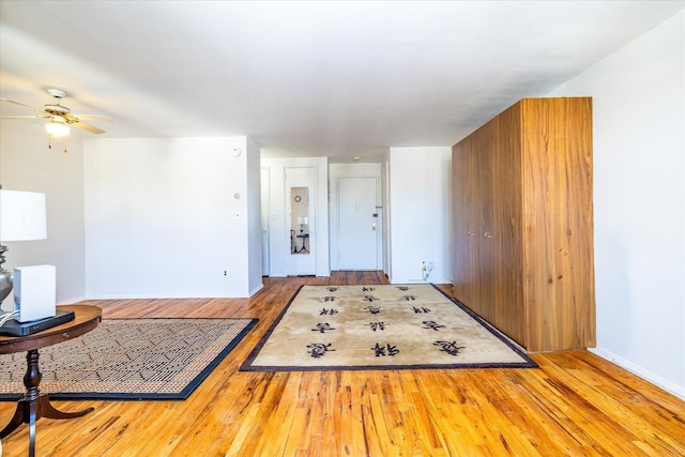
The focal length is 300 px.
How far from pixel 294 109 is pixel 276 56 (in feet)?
3.56

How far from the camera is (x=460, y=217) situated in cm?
385

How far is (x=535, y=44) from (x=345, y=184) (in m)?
4.70

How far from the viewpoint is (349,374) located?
2217mm

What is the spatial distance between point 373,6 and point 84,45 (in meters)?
1.97

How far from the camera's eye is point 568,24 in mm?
1899

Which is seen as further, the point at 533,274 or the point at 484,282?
the point at 484,282

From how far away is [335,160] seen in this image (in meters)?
6.22

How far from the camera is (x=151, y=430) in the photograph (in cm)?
164

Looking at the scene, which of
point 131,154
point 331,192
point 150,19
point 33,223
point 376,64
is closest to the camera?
point 33,223

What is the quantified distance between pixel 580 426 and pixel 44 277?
2.87m

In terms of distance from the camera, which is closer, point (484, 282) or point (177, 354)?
point (177, 354)

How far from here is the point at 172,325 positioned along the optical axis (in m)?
3.33

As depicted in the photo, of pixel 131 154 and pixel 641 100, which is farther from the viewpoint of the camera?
pixel 131 154

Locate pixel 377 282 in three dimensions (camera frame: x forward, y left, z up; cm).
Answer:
(544, -63, -96)

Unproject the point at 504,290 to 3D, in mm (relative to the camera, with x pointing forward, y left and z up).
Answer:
(2822, -1515, -580)

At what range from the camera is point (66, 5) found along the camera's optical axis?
1.68 m

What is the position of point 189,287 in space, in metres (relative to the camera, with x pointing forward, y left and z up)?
(4.58, 2.31, -0.89)

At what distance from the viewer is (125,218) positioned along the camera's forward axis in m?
4.54

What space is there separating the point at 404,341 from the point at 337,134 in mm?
2885

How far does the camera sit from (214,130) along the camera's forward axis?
13.5 ft

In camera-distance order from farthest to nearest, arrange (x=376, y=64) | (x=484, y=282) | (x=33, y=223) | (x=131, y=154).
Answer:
(x=131, y=154)
(x=484, y=282)
(x=376, y=64)
(x=33, y=223)

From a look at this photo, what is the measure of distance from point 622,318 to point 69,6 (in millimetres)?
4140
